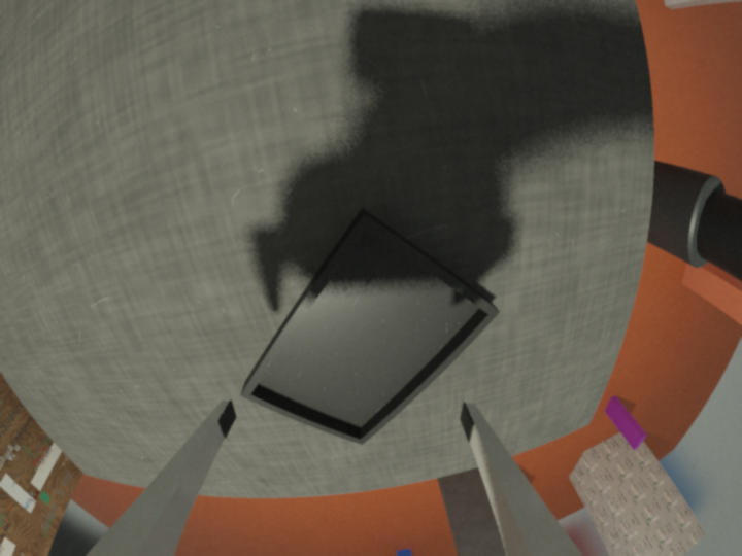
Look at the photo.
Q: What distance is the spot at pixel x=345, y=21 from the camera at?
A: approximately 114 mm
Q: What left-right shift would put the TCP in line with the tray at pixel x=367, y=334?
A: right: 9 mm
Q: Is the spot at pixel x=266, y=441 within a radius of 200 mm around the gripper fingertips?
A: yes
Q: How far am I from the spot at pixel x=471, y=285, measured at the fingertips?
A: approximately 108 mm
Q: How far is the tray in front of your fingers, counting only the gripper's forward direction?
A: approximately 71 mm
Q: Relative to the gripper's current aim, how far over and up or down is the spot at pixel x=345, y=21?
A: left: 1 mm, then up: 172 mm
